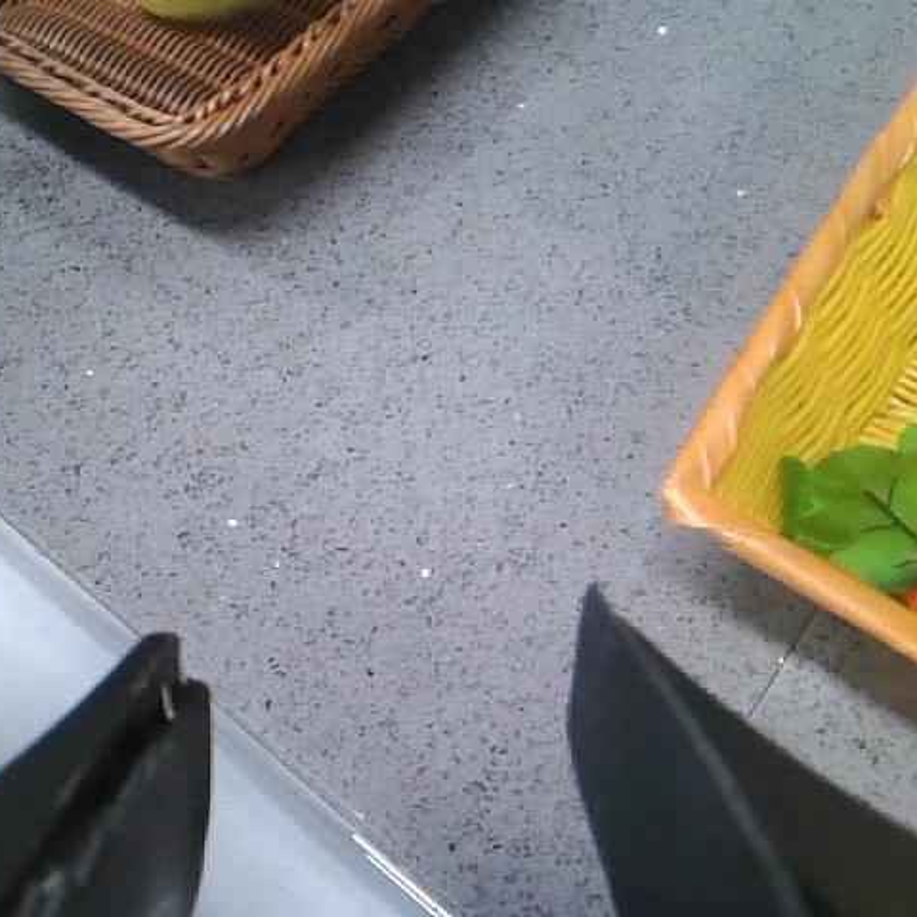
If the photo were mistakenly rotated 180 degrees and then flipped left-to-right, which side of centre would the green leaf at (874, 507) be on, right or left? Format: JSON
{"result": "right"}

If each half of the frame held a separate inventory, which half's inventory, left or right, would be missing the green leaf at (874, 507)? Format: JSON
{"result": "left"}

